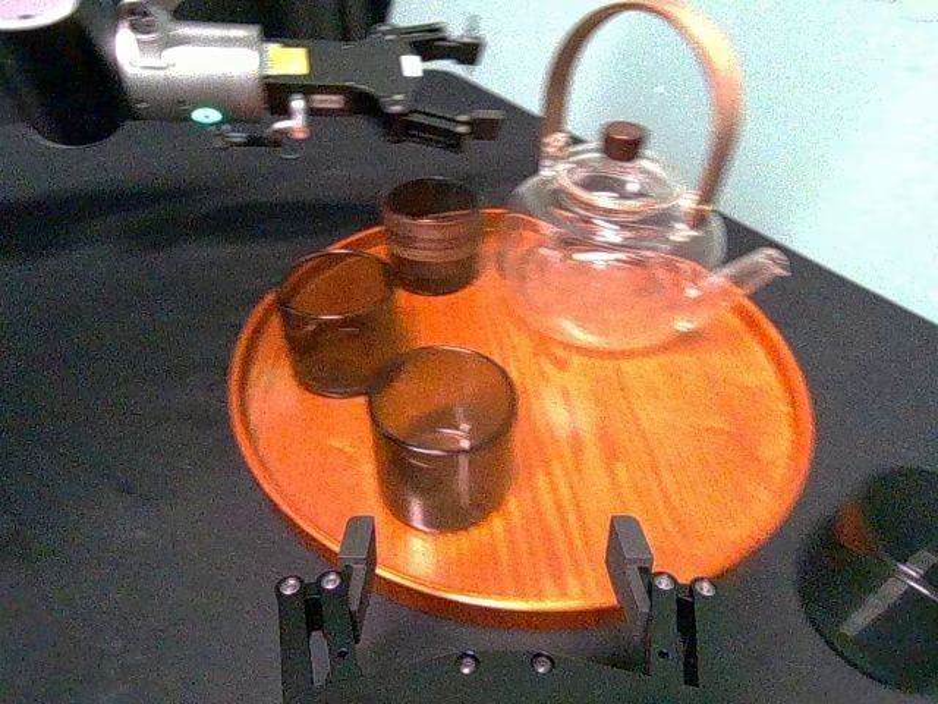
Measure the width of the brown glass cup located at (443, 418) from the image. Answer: 55 mm
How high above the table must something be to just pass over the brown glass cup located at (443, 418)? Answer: 65 mm
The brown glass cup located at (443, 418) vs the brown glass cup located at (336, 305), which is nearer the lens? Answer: The brown glass cup located at (443, 418)
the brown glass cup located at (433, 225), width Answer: 65 mm
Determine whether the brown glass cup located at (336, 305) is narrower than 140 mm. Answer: Yes
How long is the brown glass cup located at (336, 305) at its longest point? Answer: 86 mm
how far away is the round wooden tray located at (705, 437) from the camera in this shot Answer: 314 mm
